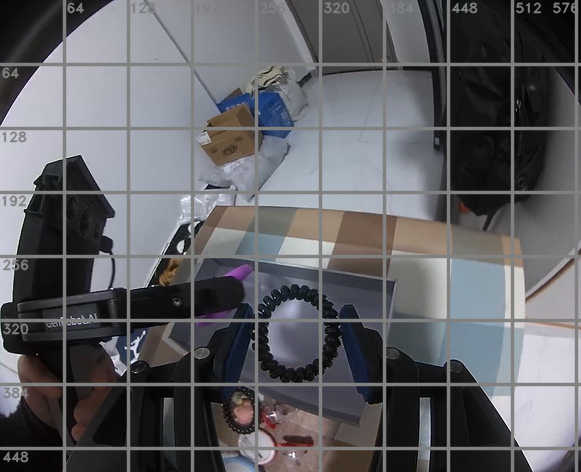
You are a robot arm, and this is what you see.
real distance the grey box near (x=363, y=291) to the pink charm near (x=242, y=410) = 152 mm
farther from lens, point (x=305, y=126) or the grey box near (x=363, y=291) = point (x=305, y=126)
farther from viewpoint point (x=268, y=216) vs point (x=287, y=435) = point (x=268, y=216)
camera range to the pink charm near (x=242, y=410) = 161 mm
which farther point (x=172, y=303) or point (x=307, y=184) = point (x=307, y=184)
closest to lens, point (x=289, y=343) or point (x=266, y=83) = point (x=289, y=343)
